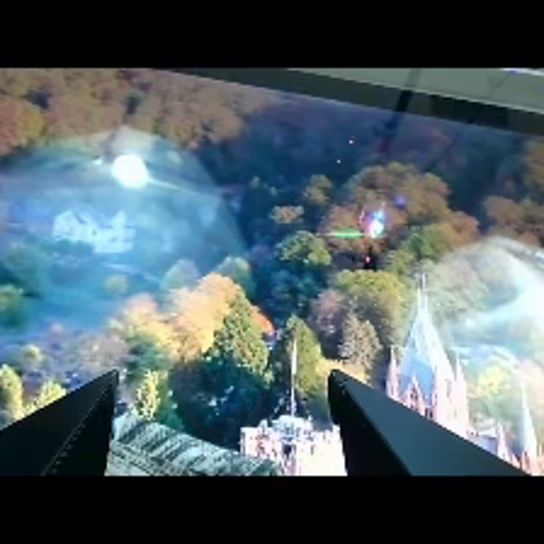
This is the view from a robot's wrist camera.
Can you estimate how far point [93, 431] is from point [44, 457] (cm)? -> 2.6 cm.
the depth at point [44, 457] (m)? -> 0.104 m.
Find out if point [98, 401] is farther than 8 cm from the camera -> Yes.
